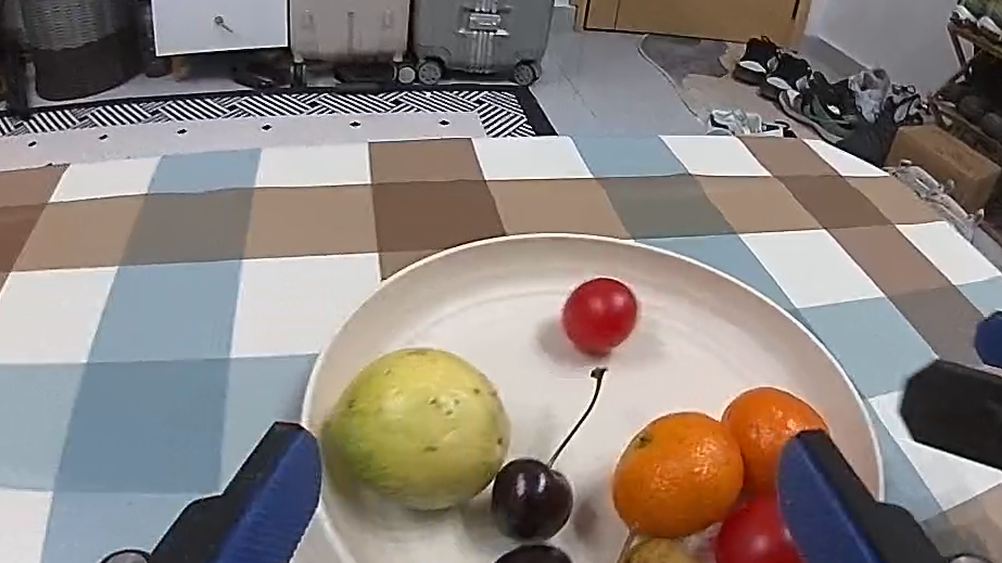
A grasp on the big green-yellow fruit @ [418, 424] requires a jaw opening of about 5.8 centimeters.
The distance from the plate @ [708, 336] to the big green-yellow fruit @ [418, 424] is 17.2 centimeters.
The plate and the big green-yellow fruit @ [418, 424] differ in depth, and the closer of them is the big green-yellow fruit.
